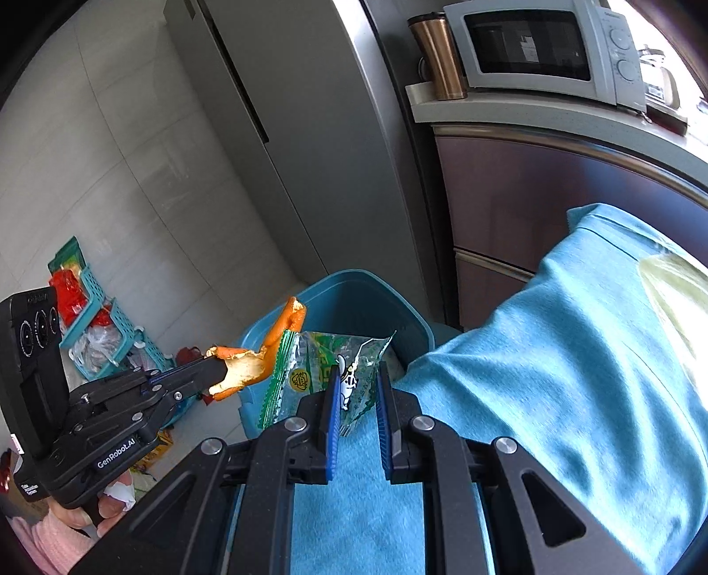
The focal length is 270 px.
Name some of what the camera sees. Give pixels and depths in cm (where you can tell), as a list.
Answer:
- peel (251,364): 16.9 cm
- clear green snack wrapper (318,368)

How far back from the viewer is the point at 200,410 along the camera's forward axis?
3.769ft

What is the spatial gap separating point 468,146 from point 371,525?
576 mm

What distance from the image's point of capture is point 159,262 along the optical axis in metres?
1.033

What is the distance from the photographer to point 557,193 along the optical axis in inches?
14.08

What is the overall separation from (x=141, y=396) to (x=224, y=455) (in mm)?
108

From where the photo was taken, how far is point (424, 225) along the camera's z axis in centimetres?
62.9

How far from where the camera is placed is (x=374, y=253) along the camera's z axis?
2.594 ft

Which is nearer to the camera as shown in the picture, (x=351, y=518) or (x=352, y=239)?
(x=351, y=518)

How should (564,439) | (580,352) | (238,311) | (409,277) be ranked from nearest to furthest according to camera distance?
(564,439)
(580,352)
(409,277)
(238,311)

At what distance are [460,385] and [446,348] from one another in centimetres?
3.5

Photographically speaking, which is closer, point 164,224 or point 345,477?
point 345,477

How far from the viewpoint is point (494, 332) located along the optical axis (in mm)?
154

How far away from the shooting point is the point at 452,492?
0.051 m

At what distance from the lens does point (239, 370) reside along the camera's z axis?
0.167 metres

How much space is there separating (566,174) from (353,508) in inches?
20.85

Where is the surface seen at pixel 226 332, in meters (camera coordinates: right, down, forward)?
(-0.728, 0.146, 1.411)

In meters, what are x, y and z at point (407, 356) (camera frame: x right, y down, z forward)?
(0.060, 0.058, 0.311)
